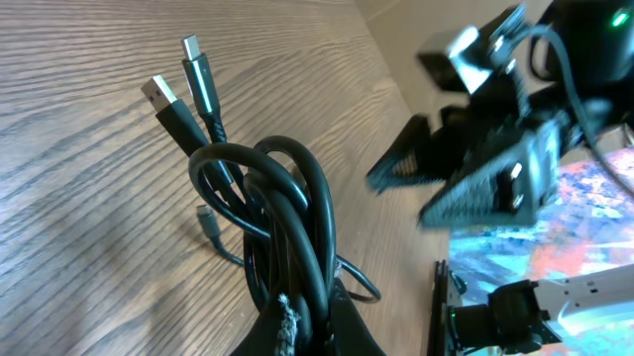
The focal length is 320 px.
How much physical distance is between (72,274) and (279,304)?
159mm

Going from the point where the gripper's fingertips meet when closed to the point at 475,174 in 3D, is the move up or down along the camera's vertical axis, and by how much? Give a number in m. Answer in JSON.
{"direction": "up", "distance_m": 0.036}

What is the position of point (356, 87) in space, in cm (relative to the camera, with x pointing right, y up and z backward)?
(7.6, 18.1, -63.9)

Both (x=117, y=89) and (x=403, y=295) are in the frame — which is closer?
(x=117, y=89)

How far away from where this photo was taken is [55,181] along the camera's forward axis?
0.179 m

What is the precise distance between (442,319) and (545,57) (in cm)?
43.2

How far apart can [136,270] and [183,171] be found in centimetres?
8.2

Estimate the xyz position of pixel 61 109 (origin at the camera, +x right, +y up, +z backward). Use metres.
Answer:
(-0.156, 0.042, -0.194)

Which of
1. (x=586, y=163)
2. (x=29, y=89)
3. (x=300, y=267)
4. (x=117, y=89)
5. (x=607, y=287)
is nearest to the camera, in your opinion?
(x=300, y=267)

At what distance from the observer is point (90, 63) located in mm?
219

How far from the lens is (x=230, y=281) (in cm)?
25.0

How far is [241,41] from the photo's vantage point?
373mm

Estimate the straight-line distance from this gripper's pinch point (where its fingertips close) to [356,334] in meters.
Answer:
0.035

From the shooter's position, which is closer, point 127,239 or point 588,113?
point 127,239

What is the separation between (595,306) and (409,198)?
0.336 metres

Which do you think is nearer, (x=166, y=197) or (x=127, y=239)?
(x=127, y=239)

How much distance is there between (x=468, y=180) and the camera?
19.4 centimetres

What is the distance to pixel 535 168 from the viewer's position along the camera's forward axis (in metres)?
0.193

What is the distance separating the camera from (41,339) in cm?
15.3

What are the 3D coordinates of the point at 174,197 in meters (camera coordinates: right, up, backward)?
(-0.105, -0.014, -0.236)

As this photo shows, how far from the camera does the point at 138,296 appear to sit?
0.634ft

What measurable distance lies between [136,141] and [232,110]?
4.40 inches

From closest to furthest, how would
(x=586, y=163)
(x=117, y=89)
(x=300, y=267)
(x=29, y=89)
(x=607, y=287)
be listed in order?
(x=300, y=267) → (x=29, y=89) → (x=117, y=89) → (x=607, y=287) → (x=586, y=163)

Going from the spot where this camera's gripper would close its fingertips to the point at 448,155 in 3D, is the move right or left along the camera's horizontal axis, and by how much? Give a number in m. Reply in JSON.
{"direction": "right", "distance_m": 0.118}

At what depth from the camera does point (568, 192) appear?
0.924 meters

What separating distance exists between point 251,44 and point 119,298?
1.012 ft

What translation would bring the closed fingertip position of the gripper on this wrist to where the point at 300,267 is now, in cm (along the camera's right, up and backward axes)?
(-0.3, 1.2, 1.6)
